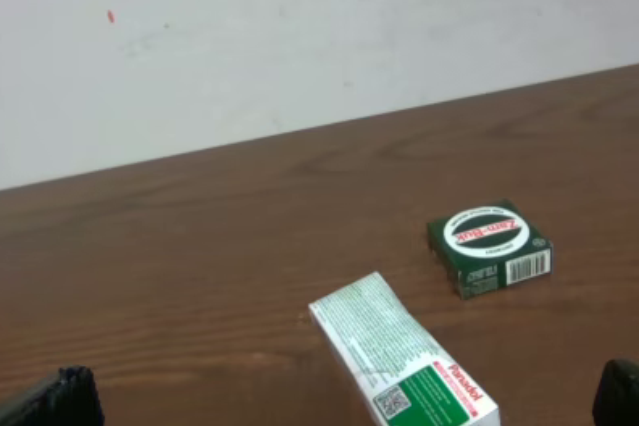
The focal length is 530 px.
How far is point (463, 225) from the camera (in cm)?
35.8
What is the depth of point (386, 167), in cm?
50.4
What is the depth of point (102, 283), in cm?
43.3
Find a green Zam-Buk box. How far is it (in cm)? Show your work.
Location: (494, 250)
Edges: (442, 262), (537, 232)
Span in the image = √((537 - 442)² + (262 - 232)²) = 100 px
Actual span ≈ 6.4 cm
Depth = focal length · actual span / span in the image = 530 · 6.4 / 100 = 33.9 cm
